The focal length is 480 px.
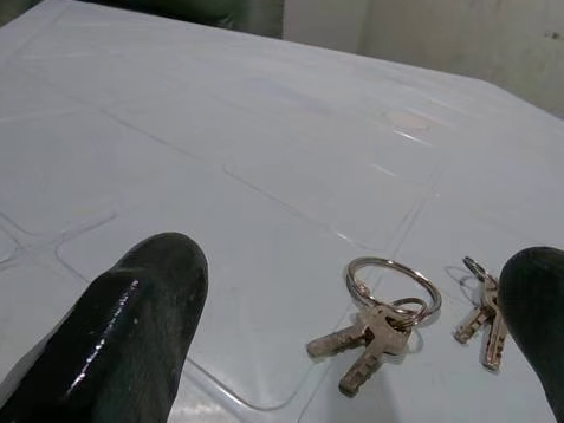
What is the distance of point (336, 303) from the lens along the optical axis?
0.19 meters

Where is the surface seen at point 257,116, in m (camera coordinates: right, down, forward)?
(-0.019, -0.077, 0.396)

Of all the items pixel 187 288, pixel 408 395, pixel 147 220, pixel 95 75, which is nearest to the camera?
pixel 187 288

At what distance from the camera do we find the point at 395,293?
0.20m

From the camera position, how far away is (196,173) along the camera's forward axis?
27.4cm

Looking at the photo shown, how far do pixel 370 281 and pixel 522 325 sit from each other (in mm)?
118

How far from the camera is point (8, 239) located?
189mm

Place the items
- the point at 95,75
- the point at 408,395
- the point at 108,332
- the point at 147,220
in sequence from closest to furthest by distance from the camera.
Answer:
the point at 108,332 → the point at 408,395 → the point at 147,220 → the point at 95,75

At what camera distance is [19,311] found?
157mm

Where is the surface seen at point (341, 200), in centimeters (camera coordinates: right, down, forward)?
(3.5, -0.7, 28.0)

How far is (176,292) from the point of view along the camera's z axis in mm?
85

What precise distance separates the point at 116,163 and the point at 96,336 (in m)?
0.21

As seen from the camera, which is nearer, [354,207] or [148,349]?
[148,349]

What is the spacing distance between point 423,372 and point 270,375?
55 millimetres

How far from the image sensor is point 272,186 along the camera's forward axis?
10.94 inches

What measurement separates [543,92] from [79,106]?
0.91 meters

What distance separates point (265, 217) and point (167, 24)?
21.32 inches

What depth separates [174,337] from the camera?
3.34 inches

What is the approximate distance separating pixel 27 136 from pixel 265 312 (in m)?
0.18

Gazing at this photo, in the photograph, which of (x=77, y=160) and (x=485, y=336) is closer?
(x=485, y=336)

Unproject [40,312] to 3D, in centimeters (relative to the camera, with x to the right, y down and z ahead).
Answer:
(-7.6, 3.2, 15.8)

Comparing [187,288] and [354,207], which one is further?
[354,207]

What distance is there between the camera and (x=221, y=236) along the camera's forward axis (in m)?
0.22
